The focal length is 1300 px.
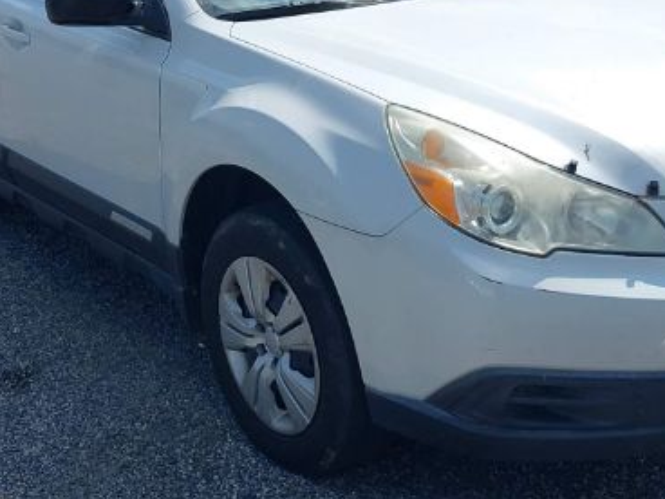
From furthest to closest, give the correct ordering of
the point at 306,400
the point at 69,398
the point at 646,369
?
the point at 69,398 → the point at 306,400 → the point at 646,369

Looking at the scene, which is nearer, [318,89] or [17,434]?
[318,89]

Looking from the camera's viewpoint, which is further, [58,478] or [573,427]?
[58,478]

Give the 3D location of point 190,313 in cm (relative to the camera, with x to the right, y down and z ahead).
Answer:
(-46, 21, 420)

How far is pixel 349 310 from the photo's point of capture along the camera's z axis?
11.2ft

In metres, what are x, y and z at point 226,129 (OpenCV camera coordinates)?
(-0.30, -0.35, 3.72)

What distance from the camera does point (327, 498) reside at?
3765 millimetres

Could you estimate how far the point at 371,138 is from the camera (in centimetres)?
334

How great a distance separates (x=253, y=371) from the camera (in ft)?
12.7

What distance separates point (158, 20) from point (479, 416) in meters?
1.70

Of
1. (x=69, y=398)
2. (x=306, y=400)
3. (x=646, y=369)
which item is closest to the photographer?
(x=646, y=369)

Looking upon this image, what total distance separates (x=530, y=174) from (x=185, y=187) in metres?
1.23

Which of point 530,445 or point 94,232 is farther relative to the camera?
point 94,232

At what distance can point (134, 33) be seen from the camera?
4214 mm

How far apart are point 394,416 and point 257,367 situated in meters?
0.61

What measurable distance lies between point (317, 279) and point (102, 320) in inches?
72.8

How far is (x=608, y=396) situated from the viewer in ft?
10.3

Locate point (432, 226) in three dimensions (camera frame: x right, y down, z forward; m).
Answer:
(0.24, -0.06, 3.18)

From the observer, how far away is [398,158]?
3.28 metres

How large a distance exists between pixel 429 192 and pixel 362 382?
58 centimetres

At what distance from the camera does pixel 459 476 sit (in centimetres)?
386

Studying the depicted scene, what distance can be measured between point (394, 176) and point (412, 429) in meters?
0.64

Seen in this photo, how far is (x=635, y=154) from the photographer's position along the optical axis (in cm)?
319
